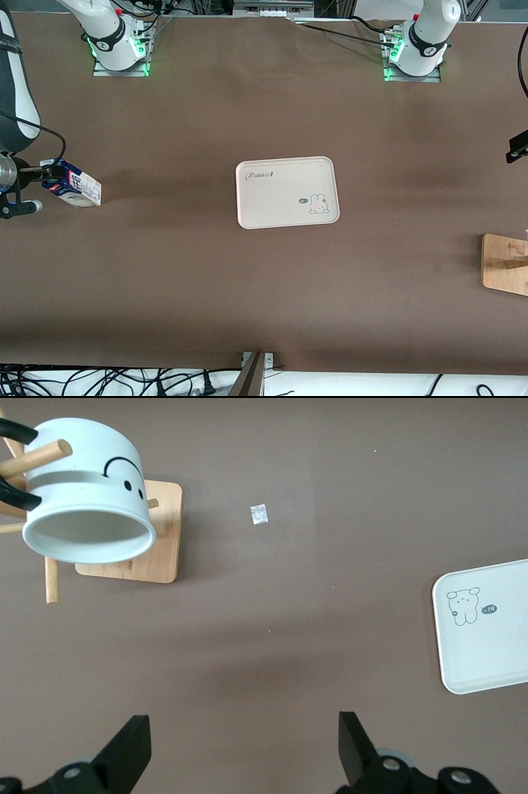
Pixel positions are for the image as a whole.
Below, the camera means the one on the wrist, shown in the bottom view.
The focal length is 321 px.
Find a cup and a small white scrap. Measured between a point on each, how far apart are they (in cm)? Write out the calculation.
Cup: at (87, 489), depth: about 23.2 cm
Small white scrap: at (258, 514), depth: about 53.0 cm
Gap in the image plane: about 13.3 cm
Depth gap = 53.0 - 23.2 = 29.8 cm
Straight-line distance = sqrt(gap in the image plane^2 + depth gap^2) = sqrt(13.3^2 + 29.8^2) = 32.6 cm
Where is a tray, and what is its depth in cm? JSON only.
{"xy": [486, 638], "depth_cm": 56.8}
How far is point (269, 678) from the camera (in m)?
0.559
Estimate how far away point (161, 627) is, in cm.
54.2
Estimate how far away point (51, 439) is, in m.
0.238
